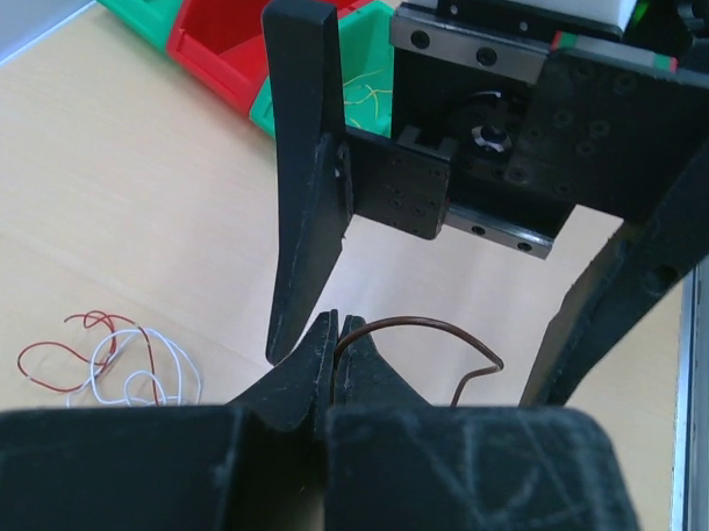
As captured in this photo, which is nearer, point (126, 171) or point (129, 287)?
point (129, 287)

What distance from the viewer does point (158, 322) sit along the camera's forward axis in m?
0.345

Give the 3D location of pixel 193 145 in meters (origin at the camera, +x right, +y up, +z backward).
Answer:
(-0.153, 0.114, -0.436)

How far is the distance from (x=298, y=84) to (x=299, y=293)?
0.071 m

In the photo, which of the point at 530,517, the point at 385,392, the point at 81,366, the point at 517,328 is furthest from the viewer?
the point at 517,328

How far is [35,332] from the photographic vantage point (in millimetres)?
326

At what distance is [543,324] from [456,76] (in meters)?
0.303

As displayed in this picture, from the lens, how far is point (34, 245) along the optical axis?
14.16 inches

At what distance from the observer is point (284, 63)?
13.3cm

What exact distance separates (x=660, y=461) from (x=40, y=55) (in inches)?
26.75

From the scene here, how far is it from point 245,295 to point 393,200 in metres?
0.211

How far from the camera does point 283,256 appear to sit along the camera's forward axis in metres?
0.158

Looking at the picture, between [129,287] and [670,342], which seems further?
[670,342]

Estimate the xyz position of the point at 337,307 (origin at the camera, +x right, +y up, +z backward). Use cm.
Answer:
(-1.4, -3.4, -37.4)

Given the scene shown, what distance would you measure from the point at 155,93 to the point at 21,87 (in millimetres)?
120

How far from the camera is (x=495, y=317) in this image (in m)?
0.392

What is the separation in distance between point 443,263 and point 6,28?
48.0 cm

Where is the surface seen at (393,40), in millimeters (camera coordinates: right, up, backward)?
(12, 68, -138)

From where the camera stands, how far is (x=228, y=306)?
1.181 ft

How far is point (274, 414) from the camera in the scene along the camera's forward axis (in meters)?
0.071

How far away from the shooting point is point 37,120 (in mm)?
421

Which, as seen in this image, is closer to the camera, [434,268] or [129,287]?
[129,287]

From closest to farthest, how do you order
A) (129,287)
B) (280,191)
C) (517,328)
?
(280,191)
(129,287)
(517,328)
